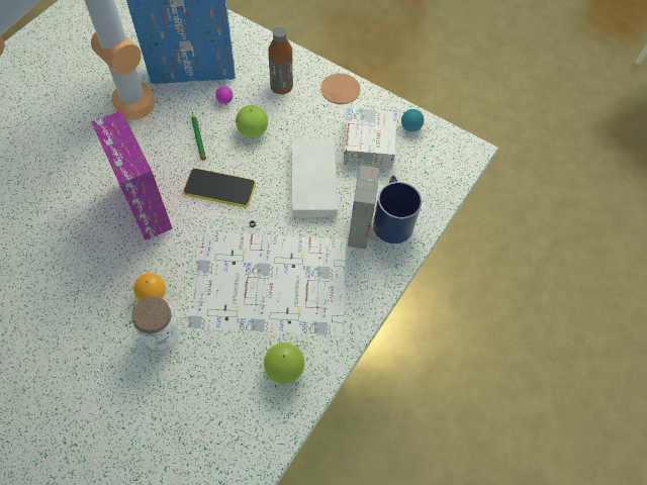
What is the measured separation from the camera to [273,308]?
120.4 centimetres

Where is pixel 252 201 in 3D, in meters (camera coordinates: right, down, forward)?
(-0.150, -0.086, 1.320)

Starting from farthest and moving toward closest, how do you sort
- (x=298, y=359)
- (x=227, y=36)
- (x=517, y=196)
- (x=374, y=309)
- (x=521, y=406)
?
(x=517, y=196)
(x=521, y=406)
(x=227, y=36)
(x=374, y=309)
(x=298, y=359)

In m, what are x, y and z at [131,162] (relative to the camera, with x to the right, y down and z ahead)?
(-0.340, -0.143, 1.110)

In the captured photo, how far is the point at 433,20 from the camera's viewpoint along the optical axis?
9.031ft

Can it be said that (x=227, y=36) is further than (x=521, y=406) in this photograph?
No

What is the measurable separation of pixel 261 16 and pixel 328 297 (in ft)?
6.19

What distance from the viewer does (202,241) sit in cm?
126.9

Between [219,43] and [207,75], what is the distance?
3.98 inches

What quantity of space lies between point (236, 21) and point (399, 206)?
26.37 inches

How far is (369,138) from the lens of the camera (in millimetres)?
1346

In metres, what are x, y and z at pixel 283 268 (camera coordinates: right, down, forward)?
(-0.080, 0.051, 1.246)

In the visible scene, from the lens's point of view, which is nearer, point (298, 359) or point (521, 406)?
point (298, 359)

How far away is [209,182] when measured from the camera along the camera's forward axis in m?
1.33

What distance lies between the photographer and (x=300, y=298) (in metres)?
1.22

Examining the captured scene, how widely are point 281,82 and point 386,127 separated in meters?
0.27

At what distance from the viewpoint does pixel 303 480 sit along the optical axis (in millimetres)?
1816

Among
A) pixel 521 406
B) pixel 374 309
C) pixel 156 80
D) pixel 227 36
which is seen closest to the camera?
pixel 374 309

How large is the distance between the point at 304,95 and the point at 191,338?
63.6cm

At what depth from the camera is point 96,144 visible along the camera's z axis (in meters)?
1.38

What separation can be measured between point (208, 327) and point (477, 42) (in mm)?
2029

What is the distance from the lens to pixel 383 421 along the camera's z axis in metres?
1.90
